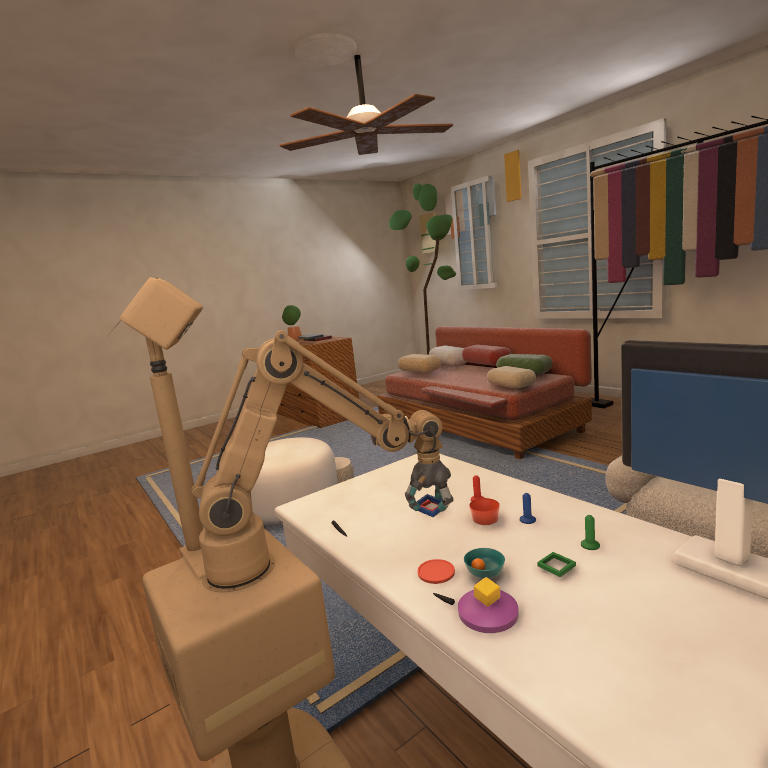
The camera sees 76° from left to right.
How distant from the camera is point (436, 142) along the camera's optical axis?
18.312ft

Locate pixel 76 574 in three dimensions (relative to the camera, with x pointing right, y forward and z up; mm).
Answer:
(-1884, 2993, -1167)

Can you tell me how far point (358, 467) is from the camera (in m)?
4.13

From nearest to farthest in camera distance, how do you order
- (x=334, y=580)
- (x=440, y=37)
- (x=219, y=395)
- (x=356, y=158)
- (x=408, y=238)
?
(x=334, y=580) → (x=440, y=37) → (x=356, y=158) → (x=219, y=395) → (x=408, y=238)

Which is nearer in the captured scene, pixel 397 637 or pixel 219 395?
pixel 397 637

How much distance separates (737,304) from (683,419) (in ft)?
13.24

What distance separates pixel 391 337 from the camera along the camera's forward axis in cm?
785.4

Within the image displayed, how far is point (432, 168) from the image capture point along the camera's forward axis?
6.94 metres

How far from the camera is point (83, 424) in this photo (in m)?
5.48

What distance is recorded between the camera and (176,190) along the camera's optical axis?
18.953ft

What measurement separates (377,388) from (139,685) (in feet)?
17.46

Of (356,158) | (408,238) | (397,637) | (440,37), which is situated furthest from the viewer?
(408,238)

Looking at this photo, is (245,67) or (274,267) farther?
(274,267)

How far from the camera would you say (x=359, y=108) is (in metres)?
3.20

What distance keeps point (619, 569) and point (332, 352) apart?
170.95 inches

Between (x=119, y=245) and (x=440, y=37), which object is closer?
(x=440, y=37)

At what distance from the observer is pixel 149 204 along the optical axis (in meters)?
5.63

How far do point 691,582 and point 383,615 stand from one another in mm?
787

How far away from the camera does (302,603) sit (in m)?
1.11

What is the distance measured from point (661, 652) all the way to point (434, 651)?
487 millimetres

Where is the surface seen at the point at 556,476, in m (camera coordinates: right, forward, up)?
(1.249, 3.537, -0.670)

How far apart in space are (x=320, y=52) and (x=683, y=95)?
3358mm

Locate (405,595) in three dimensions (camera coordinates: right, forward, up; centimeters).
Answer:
(5.6, 128.2, -55.5)
